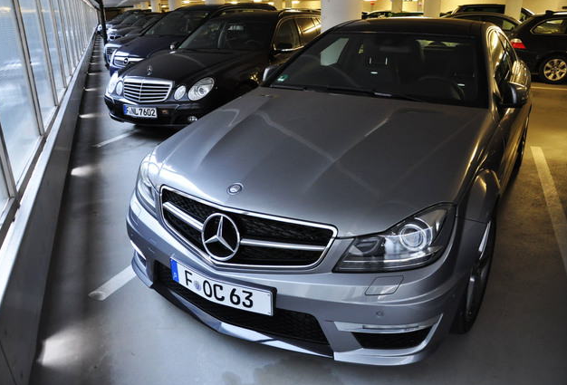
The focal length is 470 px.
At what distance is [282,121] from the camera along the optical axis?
233 centimetres

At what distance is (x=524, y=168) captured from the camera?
13.6 ft

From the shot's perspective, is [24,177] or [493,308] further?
[24,177]

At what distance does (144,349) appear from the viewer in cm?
201

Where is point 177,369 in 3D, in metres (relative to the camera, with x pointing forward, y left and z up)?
(1.90, 0.43, -0.71)

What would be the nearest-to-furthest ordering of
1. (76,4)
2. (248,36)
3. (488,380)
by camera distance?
(488,380) → (248,36) → (76,4)

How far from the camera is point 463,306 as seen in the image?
73.4 inches

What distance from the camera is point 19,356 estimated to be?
1.72 meters

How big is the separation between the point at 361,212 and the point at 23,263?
145cm

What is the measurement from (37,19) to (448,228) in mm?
4979

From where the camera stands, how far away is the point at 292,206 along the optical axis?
5.42ft

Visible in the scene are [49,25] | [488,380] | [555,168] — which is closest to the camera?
[488,380]

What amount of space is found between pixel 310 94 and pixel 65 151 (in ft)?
8.58

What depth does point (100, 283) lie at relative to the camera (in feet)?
8.12

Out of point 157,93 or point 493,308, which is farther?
point 157,93

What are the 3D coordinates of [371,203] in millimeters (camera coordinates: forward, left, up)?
(1645, -307, -38)

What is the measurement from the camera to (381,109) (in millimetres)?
2411

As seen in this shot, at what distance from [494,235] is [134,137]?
4.07m

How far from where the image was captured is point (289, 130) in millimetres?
2215

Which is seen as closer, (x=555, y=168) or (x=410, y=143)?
(x=410, y=143)

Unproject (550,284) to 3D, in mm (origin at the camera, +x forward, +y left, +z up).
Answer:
(2454, -1383, -479)

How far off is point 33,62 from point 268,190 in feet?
11.1

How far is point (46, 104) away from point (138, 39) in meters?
3.08
